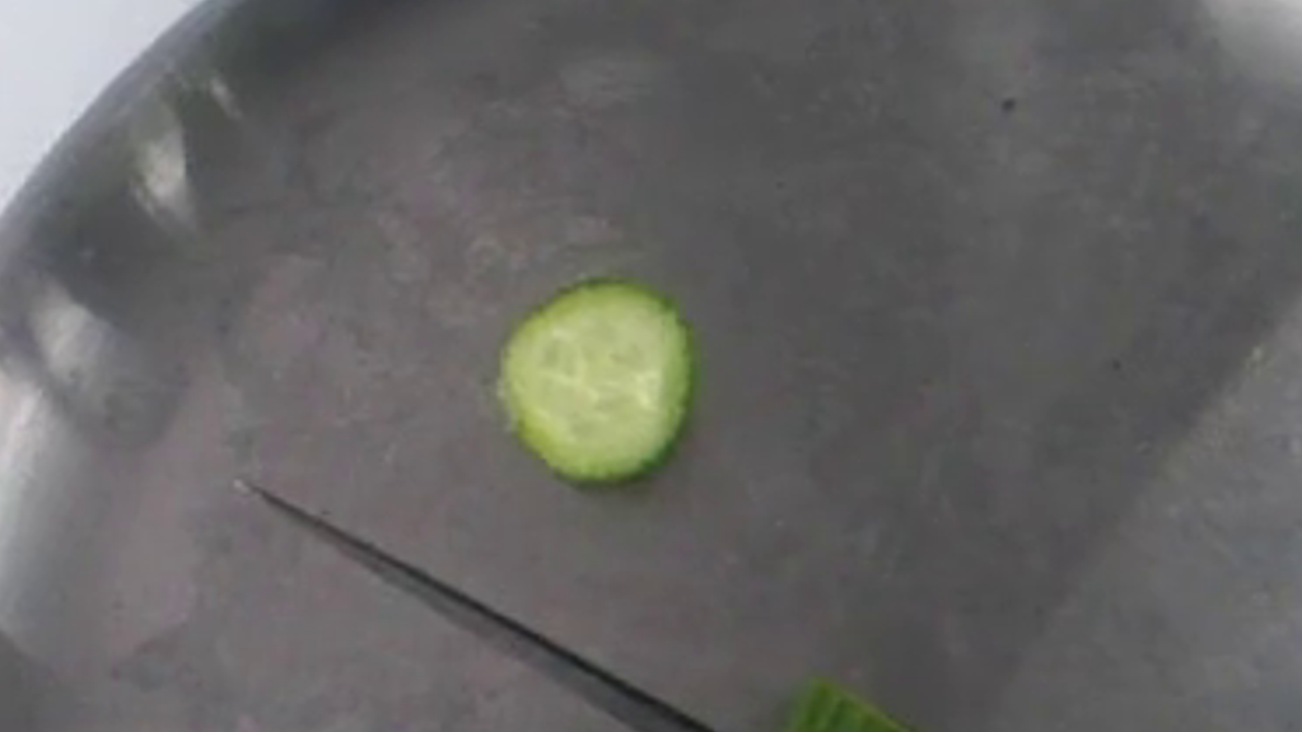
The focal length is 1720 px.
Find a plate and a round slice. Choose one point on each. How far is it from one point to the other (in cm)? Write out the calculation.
Plate: at (1107, 180), depth ≈ 22.1 cm
Round slice: at (596, 383), depth ≈ 20.9 cm
Offset across the image ≈ 7.1 cm
Depth offset = 22.1 - 20.9 = 1.2 cm
Distance = sqrt(offset across the image^2 + depth offset^2) = sqrt(7.1^2 + 1.2^2) = 7.2 cm
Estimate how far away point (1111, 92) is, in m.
0.22
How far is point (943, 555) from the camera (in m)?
0.21
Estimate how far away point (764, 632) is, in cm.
20.8
